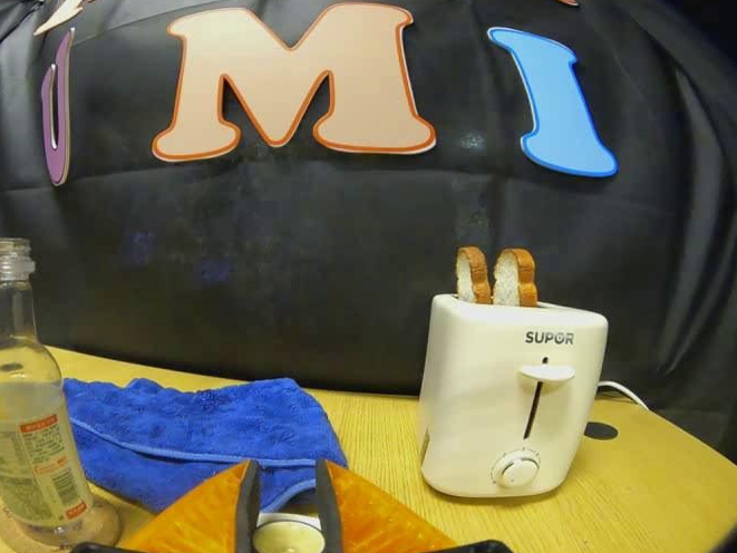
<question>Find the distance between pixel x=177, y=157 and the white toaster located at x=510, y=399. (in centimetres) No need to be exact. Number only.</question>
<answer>50</answer>
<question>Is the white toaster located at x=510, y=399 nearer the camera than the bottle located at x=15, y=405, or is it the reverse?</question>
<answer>bottle</answer>
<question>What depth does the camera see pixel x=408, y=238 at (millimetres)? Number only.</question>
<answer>446</answer>
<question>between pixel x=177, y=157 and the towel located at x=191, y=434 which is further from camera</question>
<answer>pixel x=177, y=157</answer>
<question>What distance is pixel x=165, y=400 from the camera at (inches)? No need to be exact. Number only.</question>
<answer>12</answer>
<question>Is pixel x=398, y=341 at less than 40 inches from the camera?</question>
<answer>Yep</answer>
